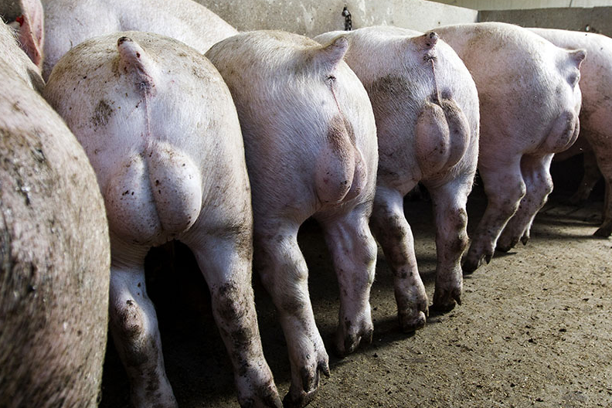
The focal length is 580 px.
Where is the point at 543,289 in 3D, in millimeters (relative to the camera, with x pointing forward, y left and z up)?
(3156, -1277, -458)

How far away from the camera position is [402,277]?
8.22 ft

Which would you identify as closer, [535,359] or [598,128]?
[535,359]

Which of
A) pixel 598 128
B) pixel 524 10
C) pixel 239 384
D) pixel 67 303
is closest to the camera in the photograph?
pixel 67 303

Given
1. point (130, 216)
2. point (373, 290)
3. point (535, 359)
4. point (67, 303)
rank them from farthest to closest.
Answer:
point (373, 290) > point (535, 359) > point (130, 216) > point (67, 303)

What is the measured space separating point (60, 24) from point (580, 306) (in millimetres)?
2767

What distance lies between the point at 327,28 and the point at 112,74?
2932 millimetres

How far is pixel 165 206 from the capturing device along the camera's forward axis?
1450 mm

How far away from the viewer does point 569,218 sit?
472 cm

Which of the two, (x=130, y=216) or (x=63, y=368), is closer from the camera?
(x=63, y=368)

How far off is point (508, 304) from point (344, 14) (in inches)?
96.3

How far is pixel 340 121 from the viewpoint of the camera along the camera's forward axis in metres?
1.92

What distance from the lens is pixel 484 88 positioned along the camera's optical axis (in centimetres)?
306

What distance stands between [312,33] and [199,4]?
1112 millimetres

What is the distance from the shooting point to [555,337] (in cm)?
260

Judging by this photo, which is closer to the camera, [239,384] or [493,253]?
[239,384]

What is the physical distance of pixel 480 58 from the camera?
3.11 metres

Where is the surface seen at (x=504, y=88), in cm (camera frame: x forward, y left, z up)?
(301, -103, 60)

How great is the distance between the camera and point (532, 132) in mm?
3044

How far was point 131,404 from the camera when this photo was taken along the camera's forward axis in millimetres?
1686

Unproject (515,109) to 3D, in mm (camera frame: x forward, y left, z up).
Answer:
(3006, -1082, 491)

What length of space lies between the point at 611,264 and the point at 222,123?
2.96m

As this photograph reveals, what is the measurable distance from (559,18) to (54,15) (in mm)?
4709
